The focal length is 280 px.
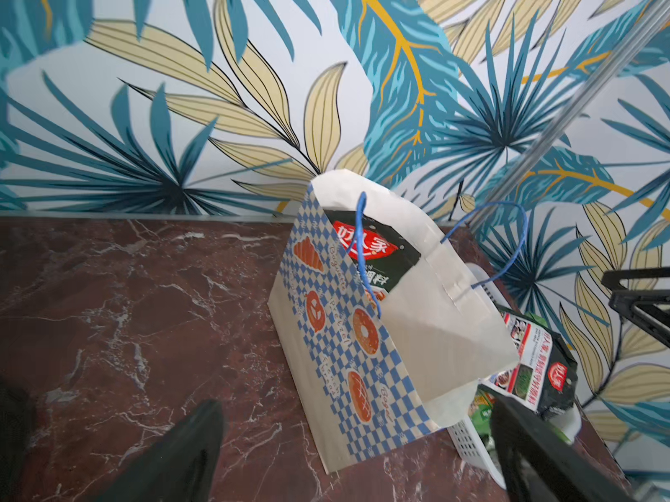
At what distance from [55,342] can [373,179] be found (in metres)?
0.633

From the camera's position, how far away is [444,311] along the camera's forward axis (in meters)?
0.379

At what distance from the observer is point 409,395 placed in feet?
0.785

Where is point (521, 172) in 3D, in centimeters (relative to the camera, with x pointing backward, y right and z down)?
(-81.4, 57.0, -22.4)

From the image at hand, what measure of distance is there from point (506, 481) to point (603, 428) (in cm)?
91.4

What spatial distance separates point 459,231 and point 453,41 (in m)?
0.542

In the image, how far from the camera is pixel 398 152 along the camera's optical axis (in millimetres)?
667

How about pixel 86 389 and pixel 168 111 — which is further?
pixel 168 111

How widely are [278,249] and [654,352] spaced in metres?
0.852

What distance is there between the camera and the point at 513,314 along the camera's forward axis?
58.1 centimetres

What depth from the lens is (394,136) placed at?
62.8 centimetres

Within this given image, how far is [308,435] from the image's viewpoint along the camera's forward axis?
1.455 feet

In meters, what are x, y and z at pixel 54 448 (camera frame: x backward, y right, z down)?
(-0.362, -0.330, 0.219)

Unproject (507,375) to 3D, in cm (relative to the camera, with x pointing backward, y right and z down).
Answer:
(-52.6, 33.9, 22.8)

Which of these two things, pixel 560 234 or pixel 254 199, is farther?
pixel 560 234

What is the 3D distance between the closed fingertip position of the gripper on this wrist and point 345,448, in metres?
0.320

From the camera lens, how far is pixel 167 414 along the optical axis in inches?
16.12

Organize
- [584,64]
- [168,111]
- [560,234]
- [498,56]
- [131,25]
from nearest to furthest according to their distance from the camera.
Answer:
[131,25] < [168,111] < [498,56] < [584,64] < [560,234]

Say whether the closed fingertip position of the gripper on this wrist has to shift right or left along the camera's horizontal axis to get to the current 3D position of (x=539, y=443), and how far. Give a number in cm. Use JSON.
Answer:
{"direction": "right", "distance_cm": 4.4}

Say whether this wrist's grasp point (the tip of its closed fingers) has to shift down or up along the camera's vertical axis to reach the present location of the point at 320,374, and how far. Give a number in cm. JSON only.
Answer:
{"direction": "down", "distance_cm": 10.8}

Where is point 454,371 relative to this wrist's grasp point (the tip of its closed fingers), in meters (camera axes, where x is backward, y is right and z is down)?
(-0.257, 0.147, 0.095)

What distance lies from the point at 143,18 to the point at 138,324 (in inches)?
15.80

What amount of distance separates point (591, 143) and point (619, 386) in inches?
22.05

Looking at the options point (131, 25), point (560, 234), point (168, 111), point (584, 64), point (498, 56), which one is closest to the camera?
point (131, 25)

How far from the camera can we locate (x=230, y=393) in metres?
0.446

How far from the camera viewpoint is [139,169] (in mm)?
532

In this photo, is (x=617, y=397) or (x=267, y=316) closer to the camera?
(x=267, y=316)
